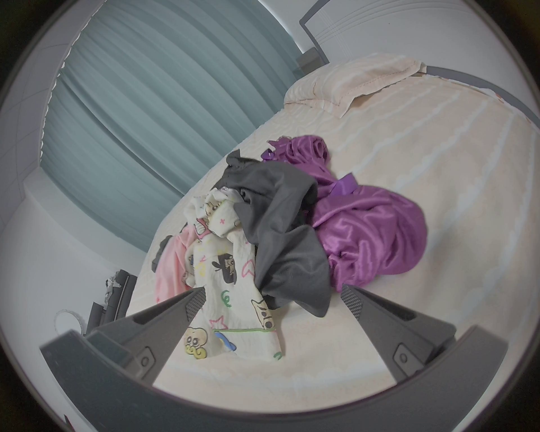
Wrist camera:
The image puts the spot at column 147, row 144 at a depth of 104.3 centimeters.
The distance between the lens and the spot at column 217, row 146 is 121.8 centimeters.
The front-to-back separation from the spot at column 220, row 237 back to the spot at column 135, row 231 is 151.9 centimeters.
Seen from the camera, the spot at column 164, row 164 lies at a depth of 121.7 centimeters.
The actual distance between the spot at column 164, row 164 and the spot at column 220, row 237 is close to 151.0 centimeters.
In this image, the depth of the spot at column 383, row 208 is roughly 10.5 centimeters.
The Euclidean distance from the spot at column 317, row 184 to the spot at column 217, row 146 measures 135.0 centimeters.
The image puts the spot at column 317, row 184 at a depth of 13.6 centimeters.
